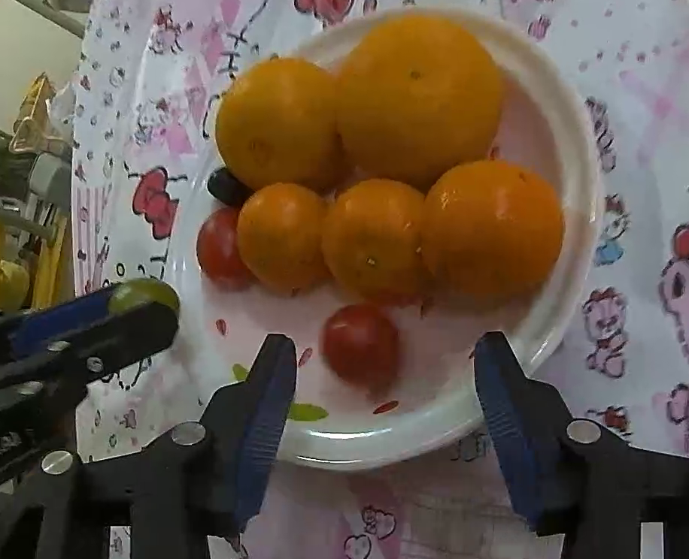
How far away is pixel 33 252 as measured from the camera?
1.74m

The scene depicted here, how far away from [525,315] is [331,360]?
7.5cm

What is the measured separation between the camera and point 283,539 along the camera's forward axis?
0.586 feet

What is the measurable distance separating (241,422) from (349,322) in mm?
87

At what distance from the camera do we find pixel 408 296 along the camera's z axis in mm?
164

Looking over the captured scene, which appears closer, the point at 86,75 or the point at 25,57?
the point at 86,75

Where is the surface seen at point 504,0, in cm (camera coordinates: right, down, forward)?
(7.0, -12.3, 17.0)

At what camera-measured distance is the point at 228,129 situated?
18.9 cm

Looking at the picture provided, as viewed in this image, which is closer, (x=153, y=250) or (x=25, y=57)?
(x=153, y=250)

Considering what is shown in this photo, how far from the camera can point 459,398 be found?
0.443ft

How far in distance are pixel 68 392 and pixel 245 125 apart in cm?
12.4

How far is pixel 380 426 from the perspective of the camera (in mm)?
149

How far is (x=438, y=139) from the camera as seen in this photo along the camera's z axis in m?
0.14

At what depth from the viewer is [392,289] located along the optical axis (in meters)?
0.16

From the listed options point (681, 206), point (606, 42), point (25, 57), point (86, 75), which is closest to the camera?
point (681, 206)

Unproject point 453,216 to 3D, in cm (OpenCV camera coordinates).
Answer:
(3.1, -1.7, 12.7)

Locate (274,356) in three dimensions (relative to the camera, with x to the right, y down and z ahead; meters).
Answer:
(-0.017, 0.019, 0.110)

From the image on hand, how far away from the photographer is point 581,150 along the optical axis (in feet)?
0.42

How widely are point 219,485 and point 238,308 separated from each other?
149mm

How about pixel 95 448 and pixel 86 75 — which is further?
pixel 86 75

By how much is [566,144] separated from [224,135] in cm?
13.9

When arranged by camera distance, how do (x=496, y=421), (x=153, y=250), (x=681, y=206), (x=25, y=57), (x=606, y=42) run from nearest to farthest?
(x=496, y=421) < (x=681, y=206) < (x=606, y=42) < (x=153, y=250) < (x=25, y=57)

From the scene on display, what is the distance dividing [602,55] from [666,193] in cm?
6.3
